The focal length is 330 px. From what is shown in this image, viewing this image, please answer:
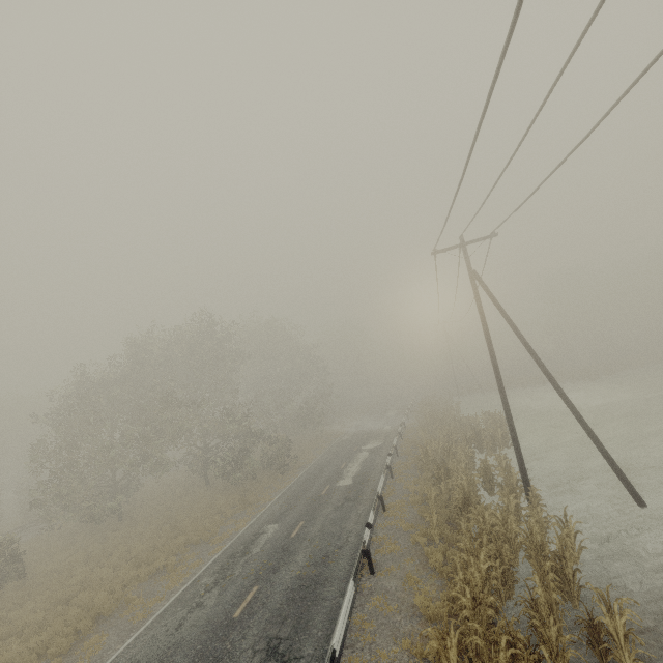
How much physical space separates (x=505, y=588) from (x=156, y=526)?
21.8 m

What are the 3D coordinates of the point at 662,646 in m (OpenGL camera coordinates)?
(7.45, -7.10, -7.46)

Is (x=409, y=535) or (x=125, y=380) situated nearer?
(x=409, y=535)

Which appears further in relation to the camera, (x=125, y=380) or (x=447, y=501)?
(x=125, y=380)

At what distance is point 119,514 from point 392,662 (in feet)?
74.1

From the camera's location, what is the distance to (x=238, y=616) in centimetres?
1080

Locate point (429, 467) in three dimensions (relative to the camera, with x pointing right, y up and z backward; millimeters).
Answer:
(6012, -8366, -20359)

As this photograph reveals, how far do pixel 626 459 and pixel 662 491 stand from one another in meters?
4.34

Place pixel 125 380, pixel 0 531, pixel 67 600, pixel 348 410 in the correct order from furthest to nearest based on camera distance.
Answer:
1. pixel 348 410
2. pixel 0 531
3. pixel 125 380
4. pixel 67 600

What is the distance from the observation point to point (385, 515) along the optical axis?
16266mm

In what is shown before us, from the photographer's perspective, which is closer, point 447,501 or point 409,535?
point 409,535

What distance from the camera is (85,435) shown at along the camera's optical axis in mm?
23188

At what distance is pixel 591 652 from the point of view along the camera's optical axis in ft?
25.2

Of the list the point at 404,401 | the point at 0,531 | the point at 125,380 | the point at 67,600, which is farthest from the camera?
the point at 404,401

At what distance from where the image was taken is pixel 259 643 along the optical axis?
9.46 meters

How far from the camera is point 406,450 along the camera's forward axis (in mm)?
25922

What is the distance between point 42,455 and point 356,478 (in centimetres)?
2108
